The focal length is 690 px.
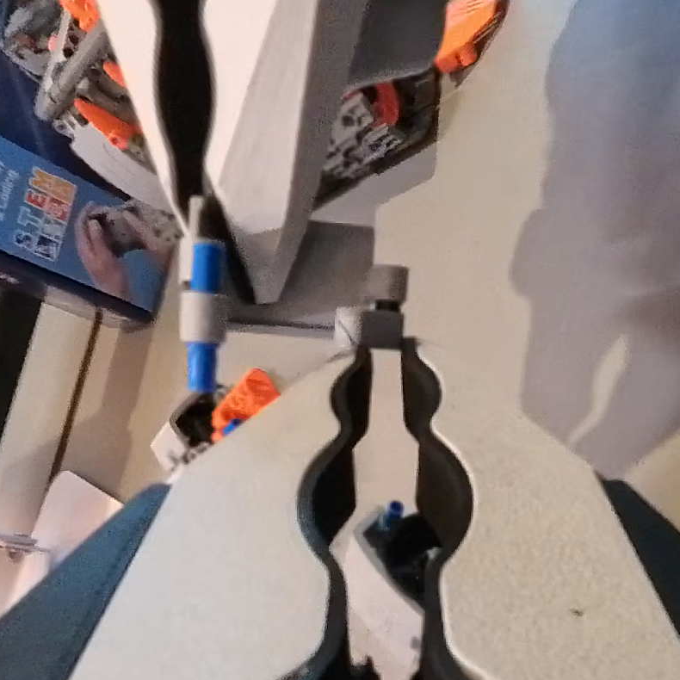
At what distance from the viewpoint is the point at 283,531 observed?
8.5cm

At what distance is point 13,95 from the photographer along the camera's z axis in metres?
0.413

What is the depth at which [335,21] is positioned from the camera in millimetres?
119

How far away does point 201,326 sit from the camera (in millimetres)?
116

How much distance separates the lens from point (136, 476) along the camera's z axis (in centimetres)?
40.0

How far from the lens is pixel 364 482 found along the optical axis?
0.807 feet

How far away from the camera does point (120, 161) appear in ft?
1.027

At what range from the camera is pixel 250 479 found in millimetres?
95

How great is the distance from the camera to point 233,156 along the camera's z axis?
0.127 meters
